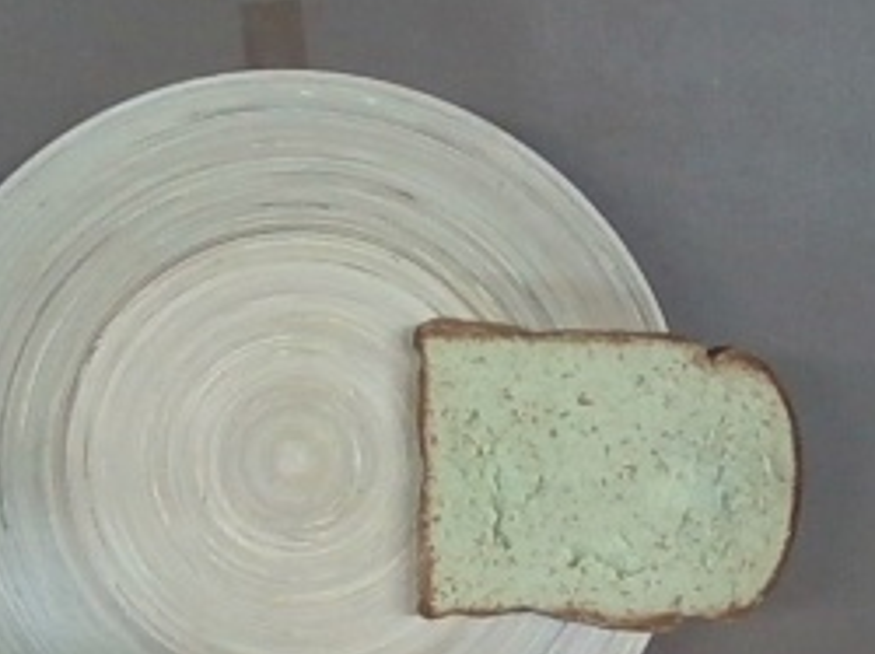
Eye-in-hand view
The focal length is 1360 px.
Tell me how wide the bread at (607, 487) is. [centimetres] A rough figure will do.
I'd estimate 14 cm.
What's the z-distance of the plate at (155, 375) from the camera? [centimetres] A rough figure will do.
Looks like 54 cm.
